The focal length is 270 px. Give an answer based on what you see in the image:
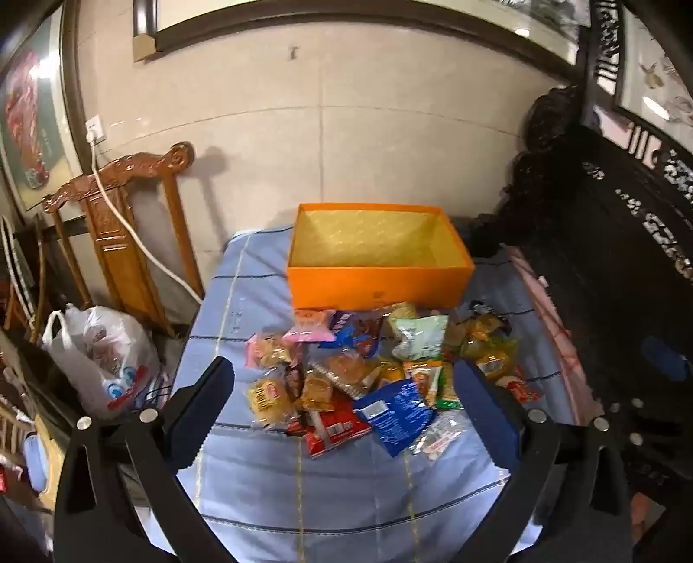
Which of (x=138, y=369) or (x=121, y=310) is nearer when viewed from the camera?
(x=138, y=369)

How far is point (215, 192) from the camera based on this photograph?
0.602m

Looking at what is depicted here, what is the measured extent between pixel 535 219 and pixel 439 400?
530 millimetres

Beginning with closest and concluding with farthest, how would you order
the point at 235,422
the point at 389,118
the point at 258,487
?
the point at 258,487
the point at 235,422
the point at 389,118

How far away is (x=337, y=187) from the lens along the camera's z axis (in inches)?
23.85

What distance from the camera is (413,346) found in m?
0.392

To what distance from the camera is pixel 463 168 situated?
551mm

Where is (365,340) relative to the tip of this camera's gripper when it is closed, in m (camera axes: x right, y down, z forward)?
(0.038, 0.053, 0.290)

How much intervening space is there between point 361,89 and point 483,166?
1.127 ft

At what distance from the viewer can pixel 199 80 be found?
385 mm

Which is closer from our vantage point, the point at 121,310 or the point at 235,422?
the point at 235,422

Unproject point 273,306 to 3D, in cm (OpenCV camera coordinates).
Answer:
(-13.3, 4.1, 51.0)

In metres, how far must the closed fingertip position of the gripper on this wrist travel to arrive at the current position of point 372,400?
0.225

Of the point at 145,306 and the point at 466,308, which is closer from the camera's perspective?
the point at 466,308

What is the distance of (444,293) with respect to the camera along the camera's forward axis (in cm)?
47.5

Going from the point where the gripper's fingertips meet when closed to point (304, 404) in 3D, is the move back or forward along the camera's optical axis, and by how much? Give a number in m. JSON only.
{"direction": "forward", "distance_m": 0.190}

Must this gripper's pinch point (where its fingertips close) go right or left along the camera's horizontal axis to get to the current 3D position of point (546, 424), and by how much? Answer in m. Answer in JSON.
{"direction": "right", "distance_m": 0.063}

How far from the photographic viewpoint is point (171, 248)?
28.68 inches

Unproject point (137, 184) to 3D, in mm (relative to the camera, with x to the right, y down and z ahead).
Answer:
(-583, -289, 552)

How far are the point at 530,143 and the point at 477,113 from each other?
13.6 centimetres

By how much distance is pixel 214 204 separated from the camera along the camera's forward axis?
62.7cm

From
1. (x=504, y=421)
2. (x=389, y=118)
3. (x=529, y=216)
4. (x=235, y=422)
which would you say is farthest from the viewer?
(x=529, y=216)

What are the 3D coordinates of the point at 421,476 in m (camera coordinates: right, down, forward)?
(0.113, 0.273, 0.297)

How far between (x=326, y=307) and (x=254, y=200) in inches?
13.61

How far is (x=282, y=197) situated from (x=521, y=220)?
60.6cm

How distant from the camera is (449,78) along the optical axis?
394 millimetres

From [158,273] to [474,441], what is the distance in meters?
1.046
